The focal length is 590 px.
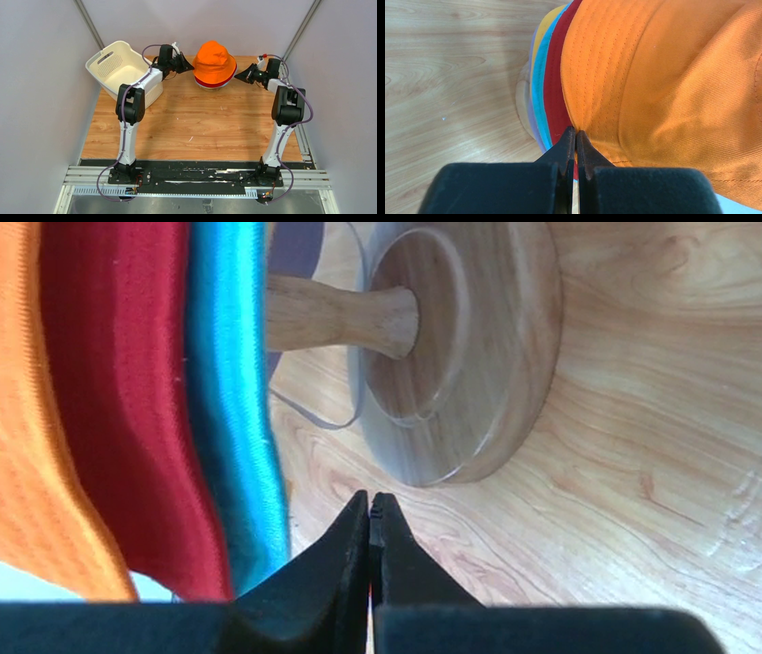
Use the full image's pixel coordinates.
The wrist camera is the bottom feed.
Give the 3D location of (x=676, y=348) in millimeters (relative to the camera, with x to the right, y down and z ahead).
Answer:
(95, -29, 183)

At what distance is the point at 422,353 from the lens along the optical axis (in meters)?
0.273

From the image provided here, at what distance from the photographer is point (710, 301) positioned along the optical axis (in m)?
0.173

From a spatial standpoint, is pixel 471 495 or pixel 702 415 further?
pixel 471 495

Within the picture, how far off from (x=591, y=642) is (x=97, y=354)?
13.5 cm

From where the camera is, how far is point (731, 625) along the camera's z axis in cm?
16.8

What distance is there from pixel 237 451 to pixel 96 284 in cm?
4.9

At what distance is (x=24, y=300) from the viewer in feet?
0.418

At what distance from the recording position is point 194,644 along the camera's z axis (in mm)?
34

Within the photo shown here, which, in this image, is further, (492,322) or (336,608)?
(492,322)

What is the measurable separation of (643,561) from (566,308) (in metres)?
0.099

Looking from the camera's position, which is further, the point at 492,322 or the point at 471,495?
the point at 471,495

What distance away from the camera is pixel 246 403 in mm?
139

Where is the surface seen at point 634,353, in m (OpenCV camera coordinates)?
(0.087, -0.029, 0.197)

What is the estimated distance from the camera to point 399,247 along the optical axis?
0.288 meters

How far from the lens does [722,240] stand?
6.70 inches

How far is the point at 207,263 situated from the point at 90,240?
0.027 m
